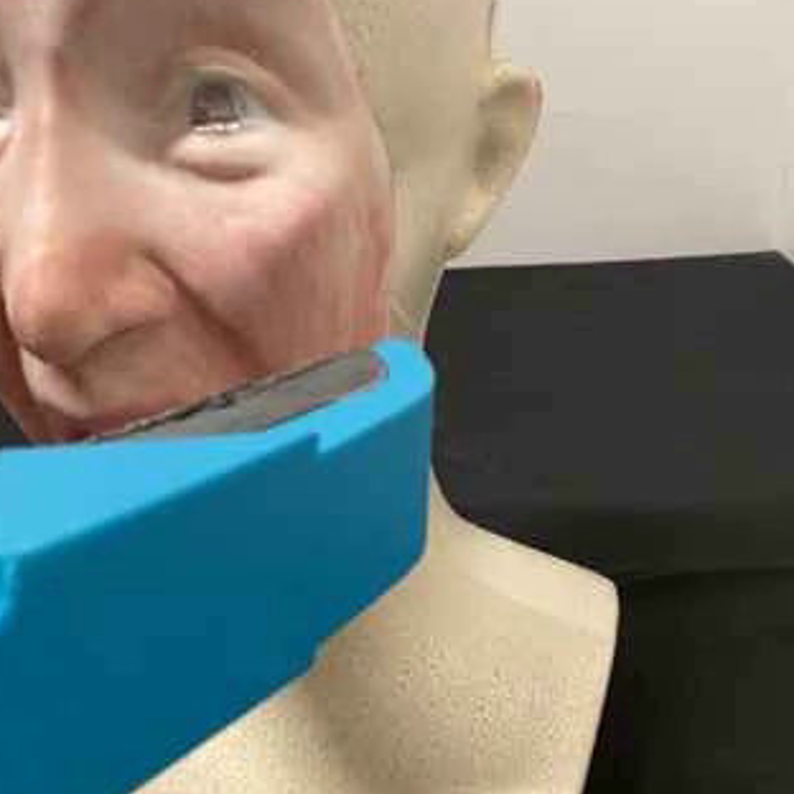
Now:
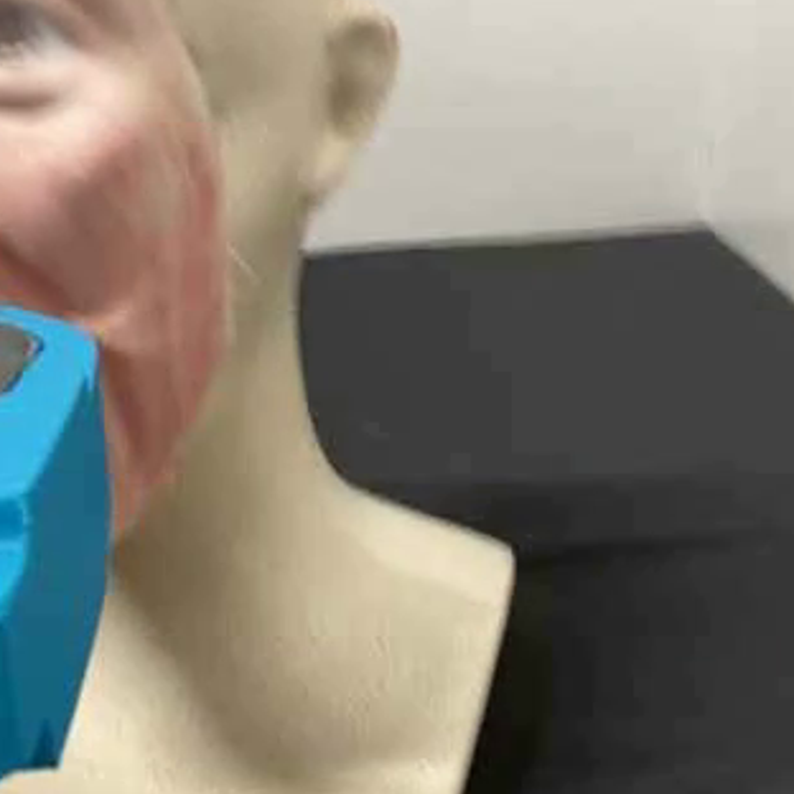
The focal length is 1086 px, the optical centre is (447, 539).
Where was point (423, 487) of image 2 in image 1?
[509, 511]
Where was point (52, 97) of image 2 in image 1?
[256, 168]
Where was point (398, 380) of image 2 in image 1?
[476, 403]
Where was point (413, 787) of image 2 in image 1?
out of view
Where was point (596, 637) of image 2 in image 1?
[692, 666]
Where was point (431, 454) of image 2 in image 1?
[514, 478]
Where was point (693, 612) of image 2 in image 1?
[788, 643]
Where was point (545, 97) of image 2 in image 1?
[618, 122]
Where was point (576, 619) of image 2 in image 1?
[670, 648]
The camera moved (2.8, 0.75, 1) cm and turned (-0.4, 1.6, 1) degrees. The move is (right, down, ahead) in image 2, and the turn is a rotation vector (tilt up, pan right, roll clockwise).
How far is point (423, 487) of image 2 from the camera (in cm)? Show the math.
Same point in image 1: (509, 511)
Lens distortion: small
With the camera's turn undone = (509, 511) rotated by (0.4, -1.6, -1) degrees = (478, 503)
Parallax in x = 478 − 423 = 55 px
Pixels from centre = 478 − 447 = 31 px
Depth = (focal length × move right − pixels from centre × move ahead) / parallax = (1086 × 2.8 − 31 × 1) / 55 = (3040.8 − 31) / 55 = 3009.8 / 55 = 54.7 cm
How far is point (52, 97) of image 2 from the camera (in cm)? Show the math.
Same point in image 1: (256, 168)
Lens distortion: small
With the camera's turn undone = (256, 168) rotated by (0.4, -1.6, -1) degrees = (217, 161)
Parallax in x = 217 − 52 = 165 px
Pixels from centre = 217 − 447 = -230 px
Depth = (focal length × move right − pixels from centre × move ahead) / parallax = (1086 × 2.8 − (-230) × 1) / 165 = (3040.8 − (-230)) / 165 = 3270.8 / 165 = 19.8 cm
